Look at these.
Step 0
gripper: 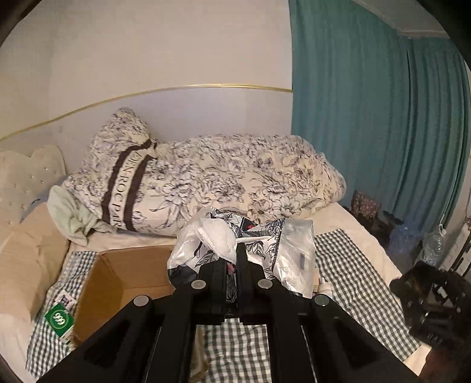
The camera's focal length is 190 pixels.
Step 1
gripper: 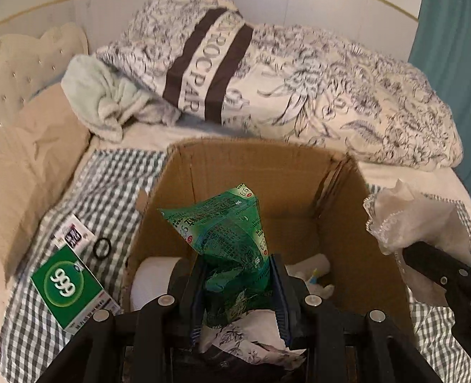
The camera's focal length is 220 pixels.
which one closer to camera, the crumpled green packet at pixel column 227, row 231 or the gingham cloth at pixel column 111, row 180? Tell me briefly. That's the crumpled green packet.
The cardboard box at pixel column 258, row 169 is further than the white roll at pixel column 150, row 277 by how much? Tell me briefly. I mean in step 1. Around 5.4 inches deeper.
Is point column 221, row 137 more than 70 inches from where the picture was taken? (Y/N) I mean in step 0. N
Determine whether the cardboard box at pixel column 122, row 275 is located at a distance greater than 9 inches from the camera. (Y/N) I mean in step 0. Y
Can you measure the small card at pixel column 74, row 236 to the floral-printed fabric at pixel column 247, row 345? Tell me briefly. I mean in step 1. 12.6 inches
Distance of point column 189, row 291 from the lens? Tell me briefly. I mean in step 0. It's 2.8 inches away.
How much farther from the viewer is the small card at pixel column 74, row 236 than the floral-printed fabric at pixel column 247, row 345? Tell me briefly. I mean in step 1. Approximately 5.3 inches.
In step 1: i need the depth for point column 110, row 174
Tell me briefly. I'd estimate 16.0 inches.
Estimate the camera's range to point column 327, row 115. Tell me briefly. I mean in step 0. That's 51.5 inches.
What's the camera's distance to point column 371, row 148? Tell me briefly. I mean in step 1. Looks like 18.0 inches.
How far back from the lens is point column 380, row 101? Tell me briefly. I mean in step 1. Its depth is about 18.3 inches.
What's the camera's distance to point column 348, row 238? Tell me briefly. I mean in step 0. I'd say 22.9 inches.
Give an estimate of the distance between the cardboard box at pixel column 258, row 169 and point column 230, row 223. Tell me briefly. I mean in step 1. Roughly 7.2 inches.
